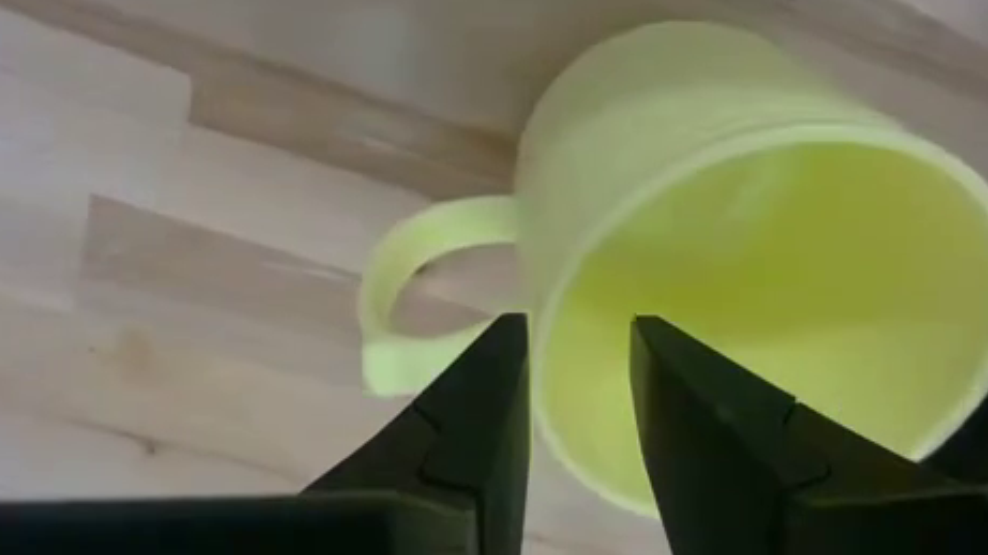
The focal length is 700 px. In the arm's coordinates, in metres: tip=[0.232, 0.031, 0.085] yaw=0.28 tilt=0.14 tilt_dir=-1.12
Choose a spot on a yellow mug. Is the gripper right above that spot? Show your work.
Yellow mug: at (731, 206)
Spot straight below the gripper: (559, 127)
Error right in the image ≈ 0.047 m
Error up in the image ≈ -0.019 m
Image right, in the arm's axes = (cos(yaw), sin(yaw)) = (cos(0.28), sin(0.28)) = (0.961, 0.276)
Image up, in the arm's axes = (-sin(yaw), cos(yaw)) = (-0.276, 0.961)
Move = error right × image right + error up × image up = 0.047 × (0.961, 0.276) + (-0.019) × (-0.276, 0.961) = (0.050, -0.005) m
Target = tip + move = (0.232, 0.031) + (0.050, -0.005) = (0.282, 0.026) m
Distance to move = √(0.050² + (-0.005)²) = 0.050 m
Lined up (within 0.02 m)? 0.050 ≥ 0.02, so no
